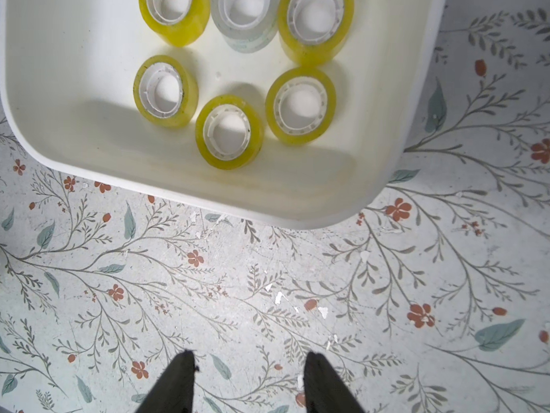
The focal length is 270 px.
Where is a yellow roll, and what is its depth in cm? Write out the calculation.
Location: (312, 41)
Endpoints: (278, 22), (351, 22)
Size in the image = 351 - 278 = 73 px
Physical size: about 4.6 cm
Depth = focal length * physical size / size in the image = 270 * 4.6 / 73 = 17.0 cm
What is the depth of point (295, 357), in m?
0.226
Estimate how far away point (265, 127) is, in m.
0.205
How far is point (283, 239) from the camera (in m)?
0.216
